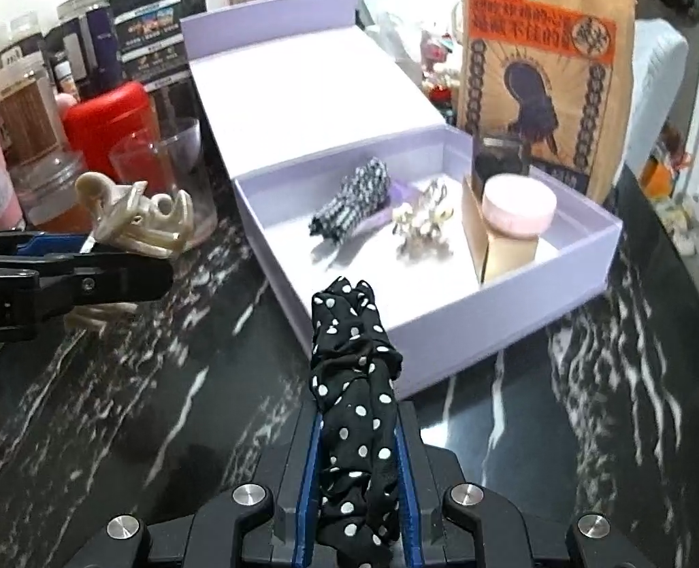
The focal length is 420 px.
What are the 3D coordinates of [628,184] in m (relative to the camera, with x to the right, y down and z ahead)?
(0.332, -0.123, 0.412)

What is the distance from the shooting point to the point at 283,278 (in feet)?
0.832

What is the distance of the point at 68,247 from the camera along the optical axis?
165mm

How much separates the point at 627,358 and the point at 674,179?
1.925 metres

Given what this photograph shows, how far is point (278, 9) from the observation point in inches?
16.87

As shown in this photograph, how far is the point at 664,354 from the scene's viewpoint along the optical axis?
0.226 metres

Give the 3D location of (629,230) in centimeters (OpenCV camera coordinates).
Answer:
(27.1, -5.5, 33.9)

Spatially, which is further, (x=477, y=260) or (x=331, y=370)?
(x=477, y=260)

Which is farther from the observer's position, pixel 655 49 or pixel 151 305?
pixel 655 49

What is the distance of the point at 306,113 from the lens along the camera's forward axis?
388 millimetres

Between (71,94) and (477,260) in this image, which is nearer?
(477,260)

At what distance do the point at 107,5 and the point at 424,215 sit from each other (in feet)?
1.282

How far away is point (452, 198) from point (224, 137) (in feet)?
0.740

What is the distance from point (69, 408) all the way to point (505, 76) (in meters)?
0.450

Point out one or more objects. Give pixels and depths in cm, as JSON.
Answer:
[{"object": "polka-dot scrunchie", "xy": [356, 416], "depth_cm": 11.3}]

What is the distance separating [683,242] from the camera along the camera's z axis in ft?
4.560

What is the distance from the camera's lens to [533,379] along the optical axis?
0.754 feet

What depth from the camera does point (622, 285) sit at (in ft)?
0.927
